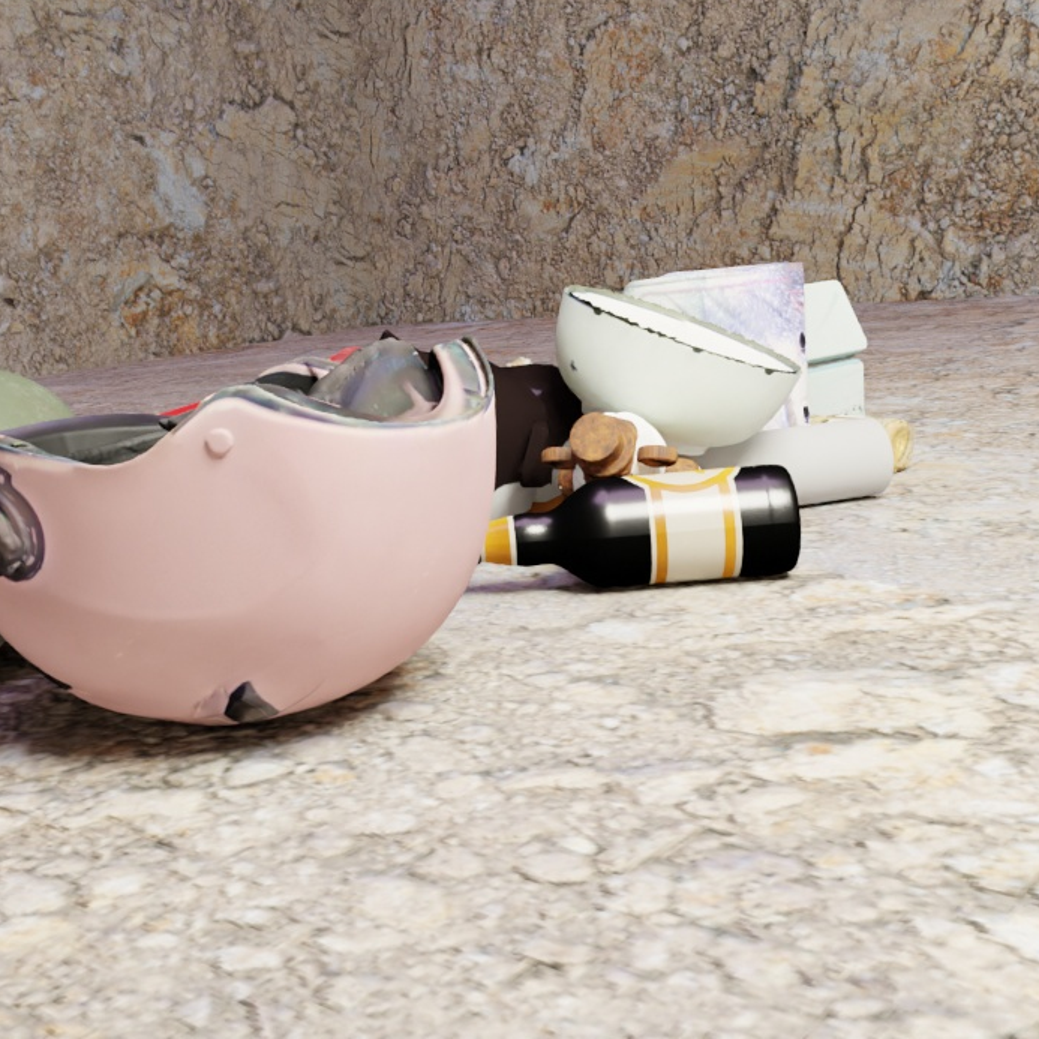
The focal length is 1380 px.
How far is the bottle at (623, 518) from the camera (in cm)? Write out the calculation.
Endpoints: (484, 542), (800, 520)
Physical span ≈ 17.1 cm
Apparent span = √((800 - 484)² + (542 - 520)²) = 317 px
Distance from the camera = focal length · physical span / apparent span = 1380 · 17.1 / 317 = 74.4 cm
